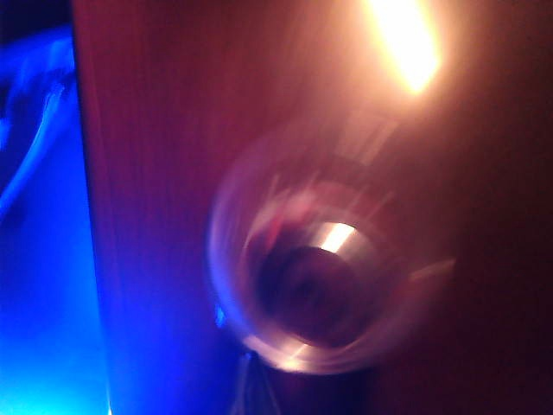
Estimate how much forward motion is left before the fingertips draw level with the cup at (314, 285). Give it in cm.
9.6 cm.
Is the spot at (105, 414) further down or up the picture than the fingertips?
Down.
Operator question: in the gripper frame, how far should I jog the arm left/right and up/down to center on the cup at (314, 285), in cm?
Right: 2.5 cm, then down: 6.5 cm.
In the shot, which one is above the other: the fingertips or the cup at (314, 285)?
The cup at (314, 285).
